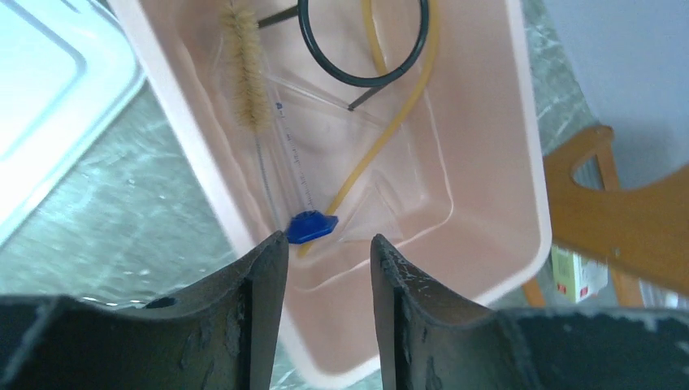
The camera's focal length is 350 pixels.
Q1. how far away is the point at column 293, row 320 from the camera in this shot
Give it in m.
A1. 0.216

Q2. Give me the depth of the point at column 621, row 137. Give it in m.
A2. 0.442

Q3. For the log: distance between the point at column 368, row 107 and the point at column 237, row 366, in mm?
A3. 300

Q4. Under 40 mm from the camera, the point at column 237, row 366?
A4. No

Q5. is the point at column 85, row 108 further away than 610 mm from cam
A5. No

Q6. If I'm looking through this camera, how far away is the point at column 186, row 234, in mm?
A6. 319

